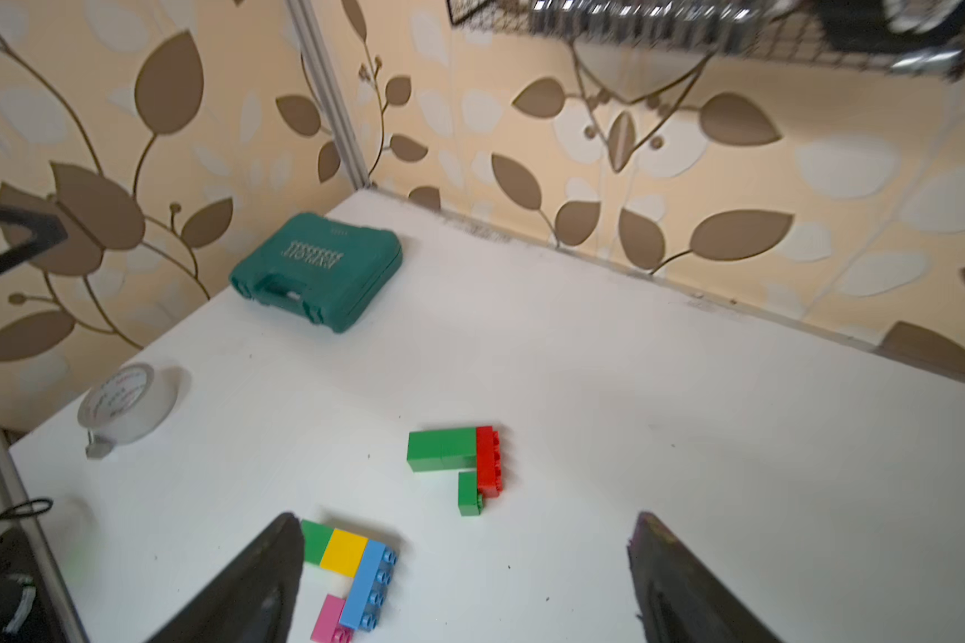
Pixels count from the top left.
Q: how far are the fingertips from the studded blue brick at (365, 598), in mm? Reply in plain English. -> Estimated at 315 mm.
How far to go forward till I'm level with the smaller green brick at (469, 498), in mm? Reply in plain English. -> Still 210 mm.
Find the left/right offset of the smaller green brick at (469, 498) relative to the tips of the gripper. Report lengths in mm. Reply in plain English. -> 5 mm right, approximately.
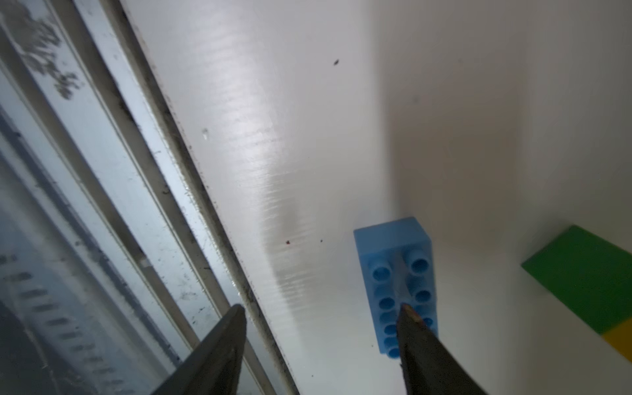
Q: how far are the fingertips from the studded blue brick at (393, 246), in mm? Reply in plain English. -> Estimated at 43 mm.
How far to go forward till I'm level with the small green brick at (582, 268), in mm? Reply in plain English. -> Still 15 mm.
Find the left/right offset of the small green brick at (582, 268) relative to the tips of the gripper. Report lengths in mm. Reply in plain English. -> 120 mm right, approximately.
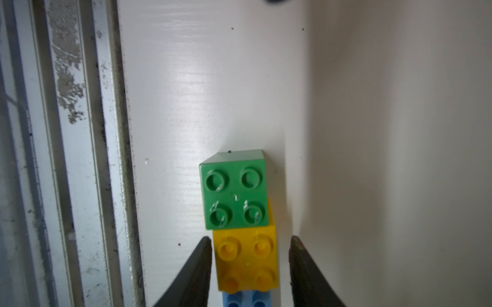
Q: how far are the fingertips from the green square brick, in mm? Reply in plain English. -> Estimated at 42 mm.
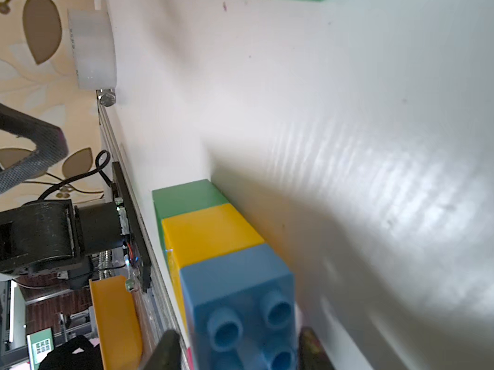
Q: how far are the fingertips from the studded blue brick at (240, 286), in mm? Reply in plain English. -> Estimated at 27 mm.
